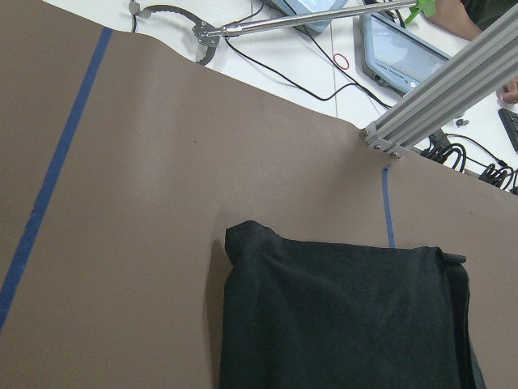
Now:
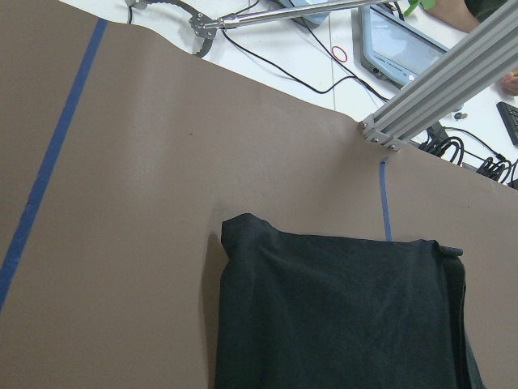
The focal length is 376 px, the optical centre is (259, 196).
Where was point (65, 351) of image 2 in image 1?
[69, 358]
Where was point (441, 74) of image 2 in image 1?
[443, 81]
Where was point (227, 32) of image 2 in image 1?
[229, 39]
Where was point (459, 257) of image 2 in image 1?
[462, 264]
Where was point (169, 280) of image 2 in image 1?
[173, 287]
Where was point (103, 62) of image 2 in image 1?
[108, 71]
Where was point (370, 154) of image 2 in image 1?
[372, 161]
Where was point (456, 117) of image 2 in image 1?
[458, 123]
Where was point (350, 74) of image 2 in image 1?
[352, 81]
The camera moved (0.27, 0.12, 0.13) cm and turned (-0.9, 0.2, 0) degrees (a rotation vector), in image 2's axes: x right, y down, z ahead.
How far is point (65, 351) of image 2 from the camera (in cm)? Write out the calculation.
Match in image 1: (69, 358)
Lens distortion: small
Without the rotation = (69, 358) rotated by (0.9, -0.2, 0) degrees = (69, 351)
Shift in x = 69 - 65 = 4 px, too small to triangulate
Estimated depth ≈ 28.2 cm
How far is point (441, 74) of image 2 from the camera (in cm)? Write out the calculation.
Match in image 1: (443, 81)
Lens distortion: small
Without the rotation = (443, 81) rotated by (0.9, -0.2, 0) degrees = (442, 75)
Shift in x = 442 - 441 = 1 px, too small to triangulate
Estimated depth ≈ 44.1 cm
